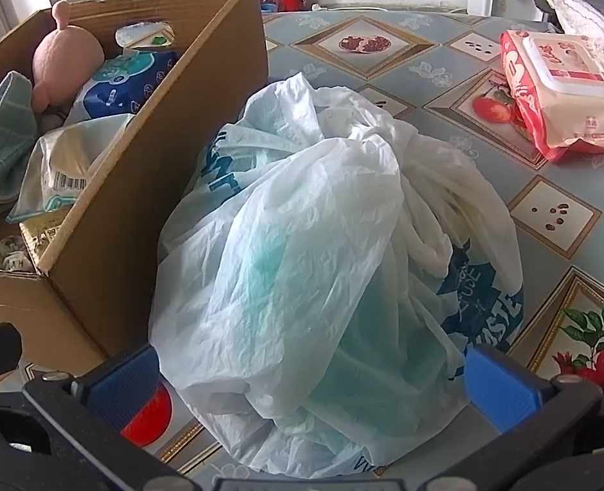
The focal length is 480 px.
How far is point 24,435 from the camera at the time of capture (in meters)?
0.075

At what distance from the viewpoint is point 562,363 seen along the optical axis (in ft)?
0.910

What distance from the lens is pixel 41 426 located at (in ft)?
0.232

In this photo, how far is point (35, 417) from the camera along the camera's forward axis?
0.233 ft

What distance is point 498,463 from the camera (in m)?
0.059

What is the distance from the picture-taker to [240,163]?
0.902 ft

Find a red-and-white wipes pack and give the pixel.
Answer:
(569, 98)

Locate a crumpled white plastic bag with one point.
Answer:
(321,267)

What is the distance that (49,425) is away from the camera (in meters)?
0.067
